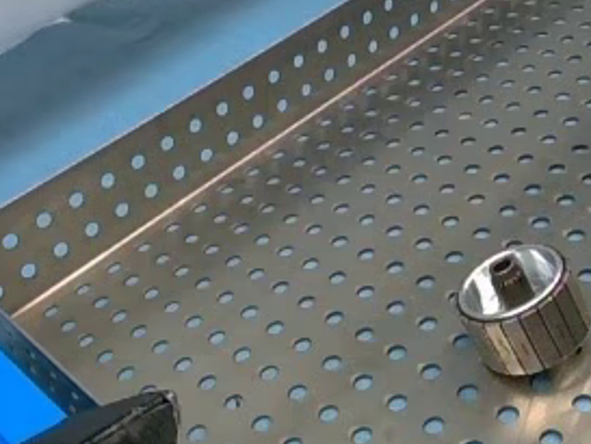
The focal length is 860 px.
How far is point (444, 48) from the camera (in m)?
0.420
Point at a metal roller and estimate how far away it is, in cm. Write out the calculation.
Location: (524, 312)
Edges: (496, 253), (548, 367)
Size in pixels = sqrt((548 - 496)**2 + (367 - 253)**2) = 125 px
Actual size ~ 3.7 cm
Depth = focal length * actual size / size in pixels = 860 * 3.7 / 125 = 25.5 cm
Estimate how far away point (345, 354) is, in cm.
27.7
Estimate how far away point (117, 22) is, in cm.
53.7
